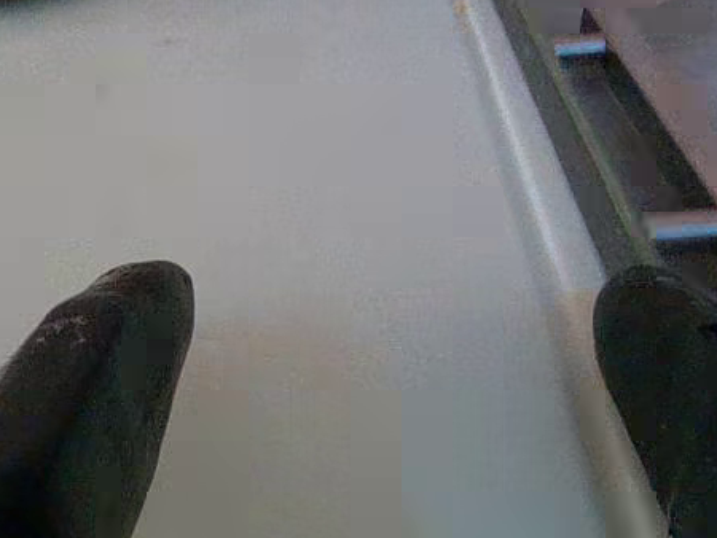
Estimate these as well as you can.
- which farther pixel (456,314) vs pixel (676,75): pixel (676,75)
- pixel (313,163) observed depth: 158 mm
- depth of pixel (174,314): 91 mm
